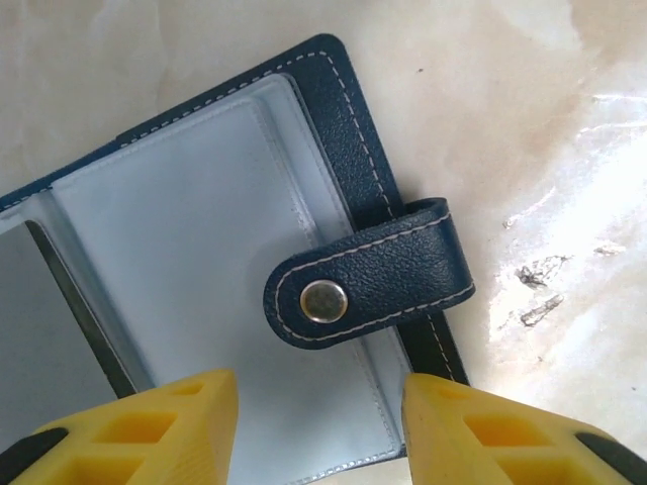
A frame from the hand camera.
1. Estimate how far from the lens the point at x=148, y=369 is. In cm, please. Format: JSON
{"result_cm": 11}
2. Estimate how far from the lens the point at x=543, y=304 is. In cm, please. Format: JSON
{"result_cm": 9}
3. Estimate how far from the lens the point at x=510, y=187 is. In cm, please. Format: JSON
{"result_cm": 9}
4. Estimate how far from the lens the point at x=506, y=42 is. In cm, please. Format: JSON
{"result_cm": 8}
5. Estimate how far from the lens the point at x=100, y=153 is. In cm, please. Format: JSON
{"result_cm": 9}
